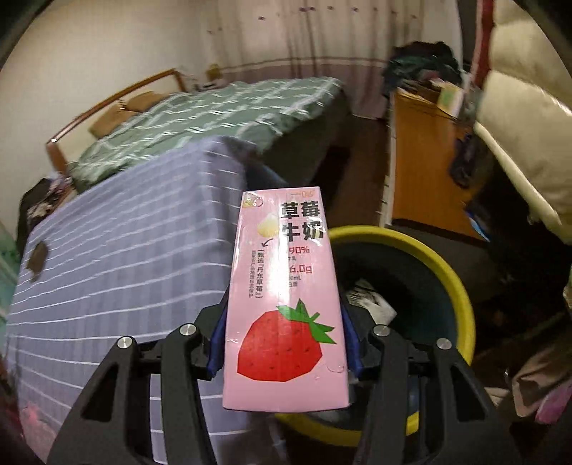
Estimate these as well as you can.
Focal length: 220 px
Prompt: Scanning this image right to left, as in Arabic, would you reach the bin at pixel (418, 283) after or before the centre?
Response: before

Prompt: If a curtain were drawn across the photo starting from the left edge, would the bin at pixel (418, 283) be hidden before the centre is?
Response: no

